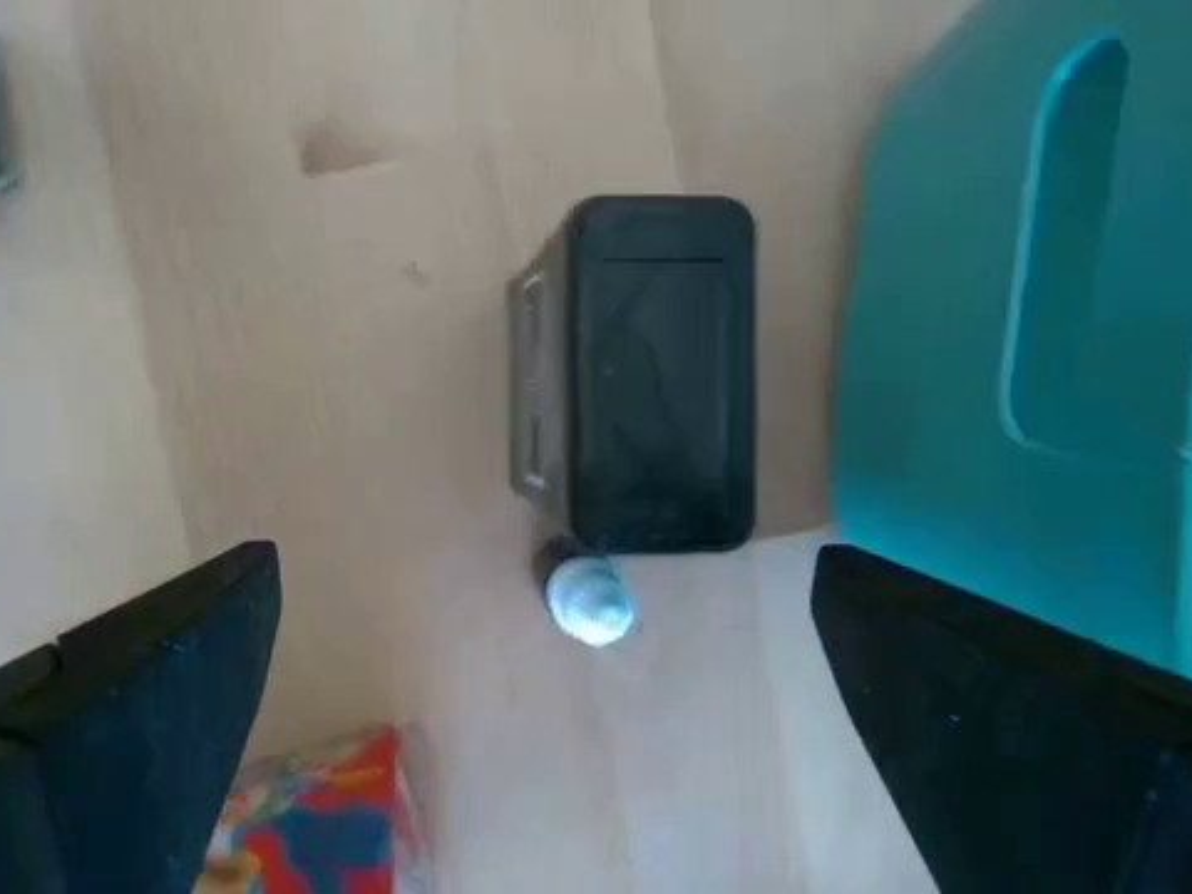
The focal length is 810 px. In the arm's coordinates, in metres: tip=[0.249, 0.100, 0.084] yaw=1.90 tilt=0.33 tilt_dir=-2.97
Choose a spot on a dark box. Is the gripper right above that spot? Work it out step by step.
Dark box: pixel (634, 406)
Spot straight below the gripper: (501, 501)
Offset right in the image ≈ 0.014 m
Offset up in the image ≈ 0.024 m
Image right, in the arm's axes = (cos(yaw), sin(yaw)) = (cos(1.90), sin(1.90)) = (-0.323, 0.946)
Image up, in the arm's axes = (-sin(yaw), cos(yaw)) = (-0.946, -0.323)
Move = offset right × image right + offset up × image up = 0.014 × (-0.323, 0.946) + 0.024 × (-0.946, -0.323) = (-0.027, 0.005) m
Goal = tip + move = (0.249, 0.100) + (-0.027, 0.005) = (0.222, 0.105) m
Length of the move = √((-0.027)² + 0.005²) = 0.027 m
Lined up (within 0.02 m)? 0.027 ≥ 0.02, so no
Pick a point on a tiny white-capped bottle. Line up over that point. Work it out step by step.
Tiny white-capped bottle: pixel (589, 602)
Spot straight below the gripper: (501, 501)
Offset right in the image ≈ 0.016 m
Offset up in the image ≈ -0.018 m
Image right, in the arm's axes = (cos(yaw), sin(yaw)) = (cos(1.90), sin(1.90)) = (-0.323, 0.946)
Image up, in the arm's axes = (-sin(yaw), cos(yaw)) = (-0.946, -0.323)
Move = offset right × image right + offset up × image up = 0.016 × (-0.323, 0.946) + (-0.018) × (-0.946, -0.323) = (0.012, 0.021) m
Goal = tip + move = (0.249, 0.100) + (0.012, 0.021) = (0.261, 0.121) m
Length of the move = √(0.012² + 0.021²) = 0.024 m
Lined up already (within 0.02 m)? 0.024 ≥ 0.02, so no
